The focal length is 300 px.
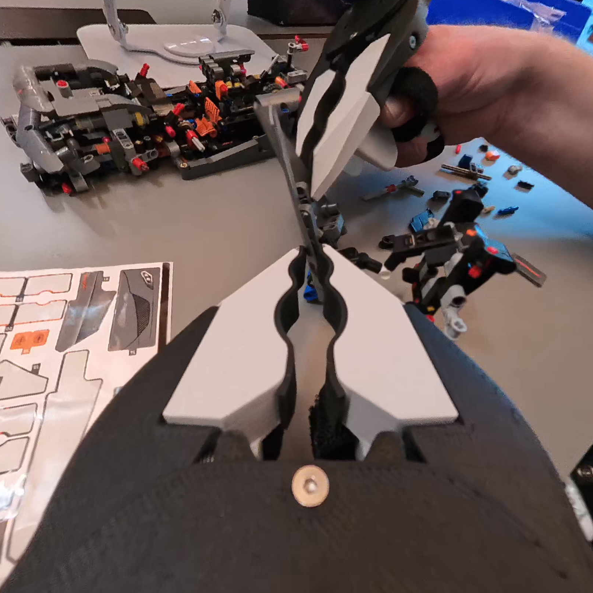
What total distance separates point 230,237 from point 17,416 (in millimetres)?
149

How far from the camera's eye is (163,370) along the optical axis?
3.02 inches

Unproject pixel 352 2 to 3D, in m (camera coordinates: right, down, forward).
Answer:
(0.098, -0.514, 0.482)

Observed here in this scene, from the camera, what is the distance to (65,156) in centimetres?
20.5

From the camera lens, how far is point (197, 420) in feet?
0.217

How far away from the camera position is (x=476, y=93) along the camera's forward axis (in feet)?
0.626

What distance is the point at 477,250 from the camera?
123 millimetres

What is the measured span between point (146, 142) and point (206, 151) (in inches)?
1.91

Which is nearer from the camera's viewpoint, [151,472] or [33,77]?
[151,472]

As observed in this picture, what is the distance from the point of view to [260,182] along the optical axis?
0.856 feet

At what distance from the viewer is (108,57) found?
330 millimetres

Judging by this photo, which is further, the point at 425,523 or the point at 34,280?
the point at 34,280

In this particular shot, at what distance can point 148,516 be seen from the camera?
4.9 cm

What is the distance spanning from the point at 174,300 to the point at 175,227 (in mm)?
63

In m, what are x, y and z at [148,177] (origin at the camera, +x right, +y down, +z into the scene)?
(-0.121, -0.099, 0.247)

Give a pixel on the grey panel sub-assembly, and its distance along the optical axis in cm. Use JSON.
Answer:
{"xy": [305, 208], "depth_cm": 15.9}

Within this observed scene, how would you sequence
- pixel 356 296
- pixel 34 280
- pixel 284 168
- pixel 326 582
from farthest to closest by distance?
pixel 34 280 > pixel 284 168 > pixel 356 296 > pixel 326 582

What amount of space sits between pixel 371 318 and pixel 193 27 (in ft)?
1.709
